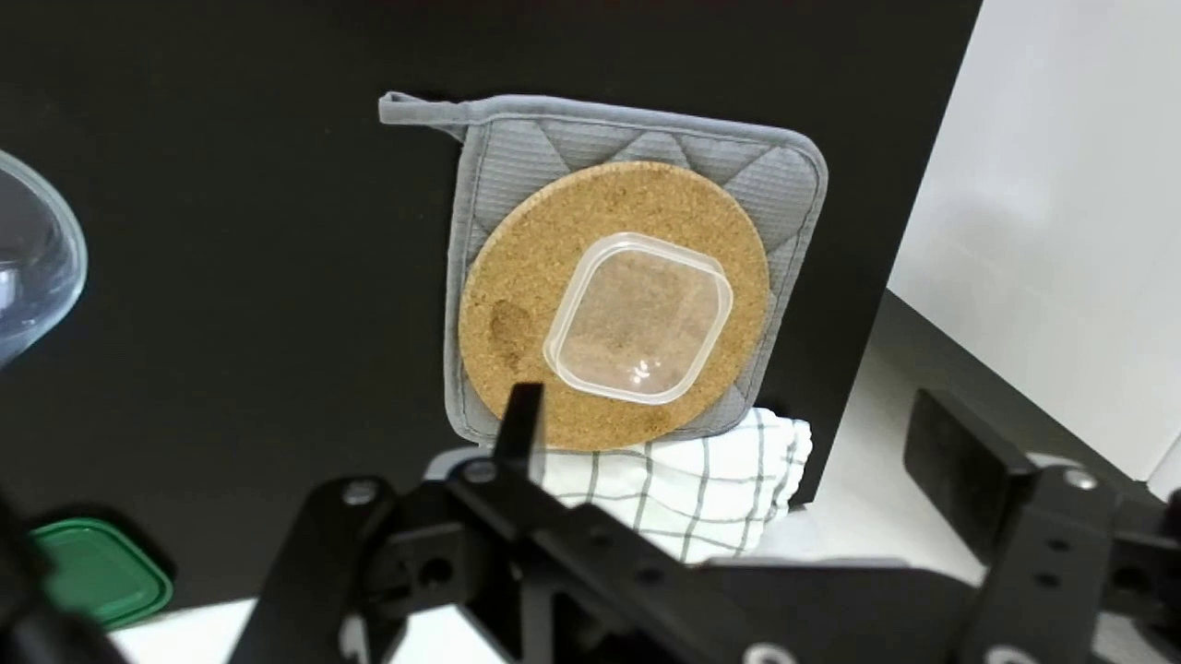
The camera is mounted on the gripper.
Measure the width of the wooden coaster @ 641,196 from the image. 0.179 m
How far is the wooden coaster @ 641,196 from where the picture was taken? 0.348 m
